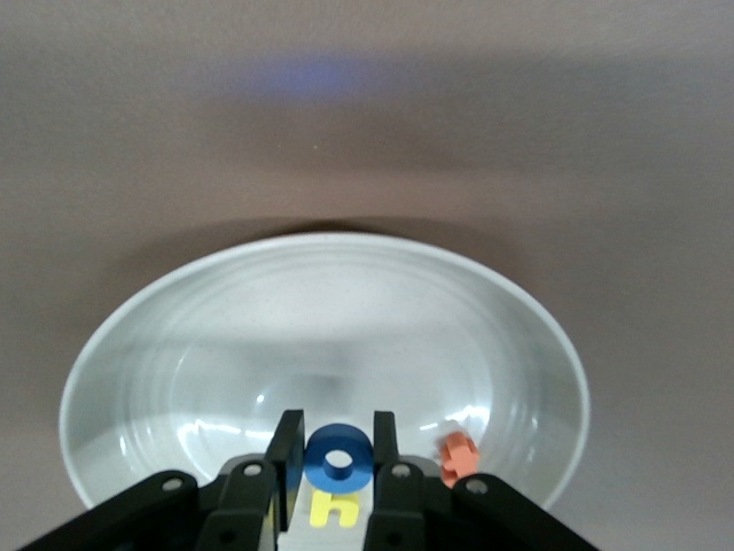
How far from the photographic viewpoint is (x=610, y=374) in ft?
0.63

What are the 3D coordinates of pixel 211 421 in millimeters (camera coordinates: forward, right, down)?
(185, -66, 60)

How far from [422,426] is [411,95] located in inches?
5.35

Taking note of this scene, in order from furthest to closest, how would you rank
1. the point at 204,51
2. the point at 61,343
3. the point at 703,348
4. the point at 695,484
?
the point at 695,484
the point at 703,348
the point at 61,343
the point at 204,51

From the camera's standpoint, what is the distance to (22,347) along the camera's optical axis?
16.7 cm

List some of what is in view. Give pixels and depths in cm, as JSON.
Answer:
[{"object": "beige plate", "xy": [207, 333], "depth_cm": 16.3}]

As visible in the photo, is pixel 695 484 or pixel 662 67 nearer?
pixel 662 67

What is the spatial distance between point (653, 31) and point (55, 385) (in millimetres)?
243

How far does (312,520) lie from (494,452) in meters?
0.10

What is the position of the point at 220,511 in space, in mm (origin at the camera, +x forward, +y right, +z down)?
(98, -33, 52)

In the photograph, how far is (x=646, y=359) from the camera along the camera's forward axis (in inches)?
7.47

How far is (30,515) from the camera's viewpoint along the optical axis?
0.698 ft

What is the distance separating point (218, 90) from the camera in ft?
0.42

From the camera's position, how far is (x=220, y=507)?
10.2 cm

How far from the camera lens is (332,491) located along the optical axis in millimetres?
148

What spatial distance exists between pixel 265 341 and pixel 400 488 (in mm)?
80

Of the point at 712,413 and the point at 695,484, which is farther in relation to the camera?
the point at 695,484

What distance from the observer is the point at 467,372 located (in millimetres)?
180
